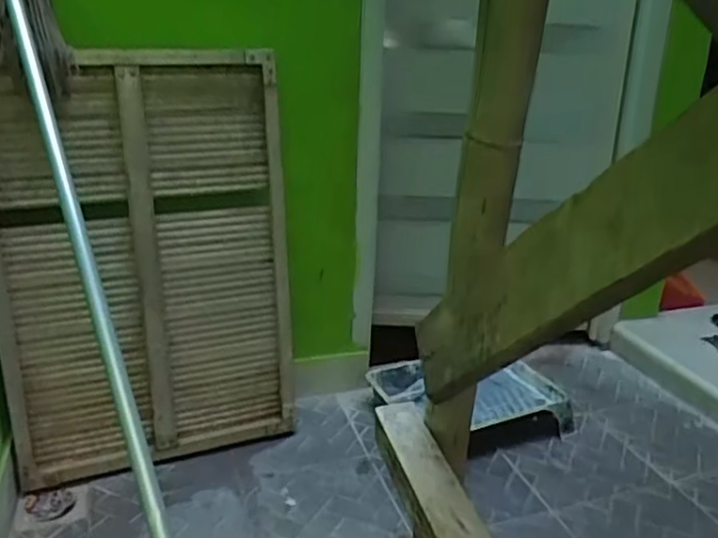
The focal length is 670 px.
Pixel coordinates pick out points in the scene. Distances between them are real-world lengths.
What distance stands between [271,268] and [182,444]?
363mm

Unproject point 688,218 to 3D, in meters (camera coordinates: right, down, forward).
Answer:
(0.187, -0.029, 0.374)

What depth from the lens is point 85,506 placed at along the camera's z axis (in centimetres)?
112.2

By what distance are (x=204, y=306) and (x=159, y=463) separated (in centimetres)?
29.7

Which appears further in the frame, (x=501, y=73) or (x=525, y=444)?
(x=525, y=444)

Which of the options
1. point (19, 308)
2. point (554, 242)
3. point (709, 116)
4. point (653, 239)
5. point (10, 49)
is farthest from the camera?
point (19, 308)

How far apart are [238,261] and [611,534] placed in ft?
2.560

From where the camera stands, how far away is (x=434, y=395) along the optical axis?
76.5 centimetres

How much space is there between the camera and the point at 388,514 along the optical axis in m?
1.094

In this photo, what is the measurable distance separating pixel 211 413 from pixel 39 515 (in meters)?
0.320

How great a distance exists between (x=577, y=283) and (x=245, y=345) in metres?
0.873

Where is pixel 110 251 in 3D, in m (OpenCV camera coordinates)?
(-0.423, -0.030, 1.142)

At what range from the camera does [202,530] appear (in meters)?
1.067

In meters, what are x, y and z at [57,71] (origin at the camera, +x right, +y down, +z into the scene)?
(-0.455, -0.298, 1.016)

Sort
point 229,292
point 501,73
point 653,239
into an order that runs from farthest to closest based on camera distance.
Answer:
point 229,292 → point 501,73 → point 653,239

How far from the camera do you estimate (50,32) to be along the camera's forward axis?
1.012 meters

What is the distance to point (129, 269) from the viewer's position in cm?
115.6

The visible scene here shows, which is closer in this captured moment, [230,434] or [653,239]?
[653,239]

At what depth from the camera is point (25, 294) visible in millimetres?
1097

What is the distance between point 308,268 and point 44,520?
64.2 cm

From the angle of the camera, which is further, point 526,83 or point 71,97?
point 71,97

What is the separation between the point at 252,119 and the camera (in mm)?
1152

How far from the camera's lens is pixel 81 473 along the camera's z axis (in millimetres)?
1175
